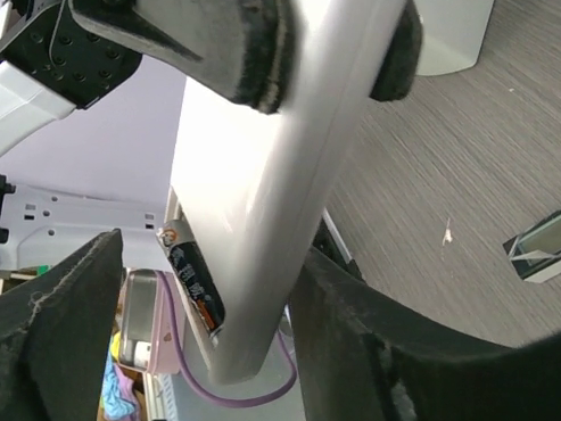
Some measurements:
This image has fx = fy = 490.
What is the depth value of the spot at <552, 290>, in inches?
14.5 inches
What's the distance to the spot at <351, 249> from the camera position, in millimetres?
540 millimetres
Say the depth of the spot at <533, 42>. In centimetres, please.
40.6 centimetres
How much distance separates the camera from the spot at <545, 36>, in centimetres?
39.9 centimetres
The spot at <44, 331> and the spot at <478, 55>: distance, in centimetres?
44.8 centimetres
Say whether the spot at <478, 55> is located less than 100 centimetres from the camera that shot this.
yep
